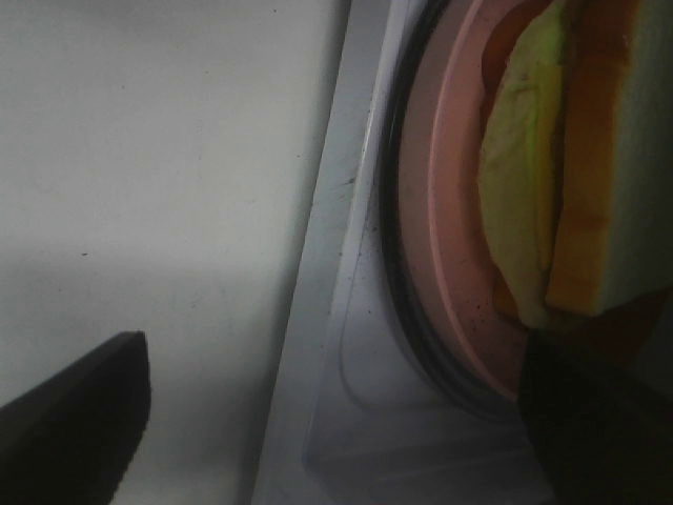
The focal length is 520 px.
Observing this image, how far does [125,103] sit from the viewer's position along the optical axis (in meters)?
0.20

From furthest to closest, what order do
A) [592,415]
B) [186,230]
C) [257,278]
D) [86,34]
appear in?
[257,278], [186,230], [86,34], [592,415]

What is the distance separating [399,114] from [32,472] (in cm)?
17.1

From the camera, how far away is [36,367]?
0.621ft

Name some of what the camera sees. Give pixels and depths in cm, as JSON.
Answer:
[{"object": "sandwich", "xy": [589, 158], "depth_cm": 19.5}]

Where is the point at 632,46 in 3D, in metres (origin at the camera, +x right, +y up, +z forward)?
(0.103, 0.064, 0.184)

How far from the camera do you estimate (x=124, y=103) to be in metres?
0.20

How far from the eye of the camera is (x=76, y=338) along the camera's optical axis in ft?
0.64

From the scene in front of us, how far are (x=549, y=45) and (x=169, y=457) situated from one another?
22.2cm

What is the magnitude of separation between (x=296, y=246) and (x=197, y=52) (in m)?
0.09

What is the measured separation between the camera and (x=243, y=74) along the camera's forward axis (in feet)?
0.72

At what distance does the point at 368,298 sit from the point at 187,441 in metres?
0.10

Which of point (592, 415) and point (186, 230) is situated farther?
point (186, 230)

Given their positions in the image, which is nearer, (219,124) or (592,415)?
(592,415)

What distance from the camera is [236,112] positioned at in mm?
221

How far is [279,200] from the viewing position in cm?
23.7

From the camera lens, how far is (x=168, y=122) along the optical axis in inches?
8.12

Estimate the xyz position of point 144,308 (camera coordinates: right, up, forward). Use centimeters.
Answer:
(-7.6, -3.1, 20.9)
